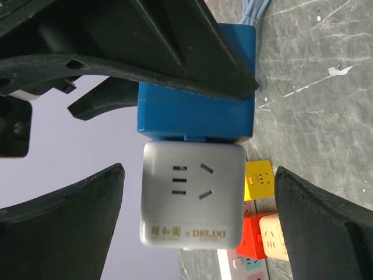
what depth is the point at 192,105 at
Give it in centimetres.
approximately 12.6 centimetres
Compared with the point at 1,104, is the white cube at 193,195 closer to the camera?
yes
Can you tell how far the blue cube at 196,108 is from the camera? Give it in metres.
approximately 0.126 metres
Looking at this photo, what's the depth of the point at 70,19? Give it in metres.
approximately 0.117 metres
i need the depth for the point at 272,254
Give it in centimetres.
approximately 33.6 centimetres
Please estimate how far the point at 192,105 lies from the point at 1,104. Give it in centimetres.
approximately 12.7 centimetres
